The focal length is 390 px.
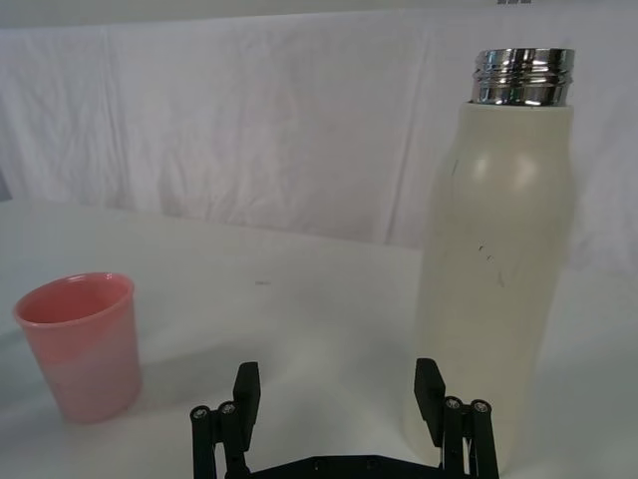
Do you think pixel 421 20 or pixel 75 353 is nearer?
pixel 75 353

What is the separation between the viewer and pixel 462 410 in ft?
0.483

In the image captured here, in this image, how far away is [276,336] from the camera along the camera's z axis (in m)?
0.355

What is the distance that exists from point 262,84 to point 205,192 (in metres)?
0.219

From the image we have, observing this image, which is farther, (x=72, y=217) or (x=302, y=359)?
(x=72, y=217)

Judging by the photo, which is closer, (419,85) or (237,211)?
(419,85)

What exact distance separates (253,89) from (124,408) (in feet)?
1.615

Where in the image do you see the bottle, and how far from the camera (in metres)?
[498, 279], 0.178 metres

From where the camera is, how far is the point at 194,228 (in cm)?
62.4

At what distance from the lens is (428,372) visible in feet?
0.534

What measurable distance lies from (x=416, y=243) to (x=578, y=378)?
0.326 metres

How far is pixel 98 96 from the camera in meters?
0.713

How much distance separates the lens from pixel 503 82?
0.163m

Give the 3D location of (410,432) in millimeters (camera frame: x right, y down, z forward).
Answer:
(56, 119, 248)

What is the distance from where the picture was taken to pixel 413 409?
9.73 inches

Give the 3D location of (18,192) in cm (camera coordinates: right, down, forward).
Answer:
(-68.1, -12.0, 87.0)

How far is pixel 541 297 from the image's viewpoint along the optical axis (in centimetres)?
18.4

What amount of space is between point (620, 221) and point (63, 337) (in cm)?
61.7
